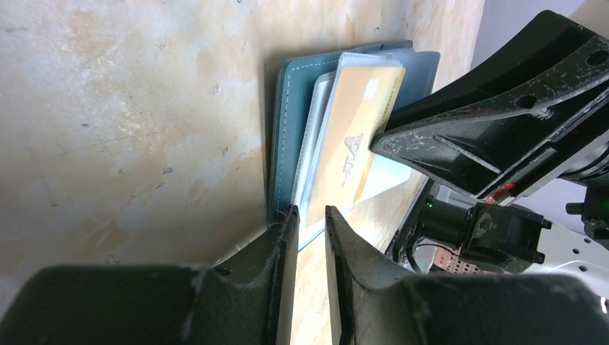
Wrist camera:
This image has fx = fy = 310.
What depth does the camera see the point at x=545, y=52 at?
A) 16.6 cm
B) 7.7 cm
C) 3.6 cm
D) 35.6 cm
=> A
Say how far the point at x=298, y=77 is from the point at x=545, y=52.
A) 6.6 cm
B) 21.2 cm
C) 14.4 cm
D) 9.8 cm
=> C
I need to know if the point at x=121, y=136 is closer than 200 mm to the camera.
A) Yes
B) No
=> A
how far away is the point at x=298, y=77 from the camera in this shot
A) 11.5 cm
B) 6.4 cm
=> A
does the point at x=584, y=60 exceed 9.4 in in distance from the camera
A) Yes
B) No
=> B
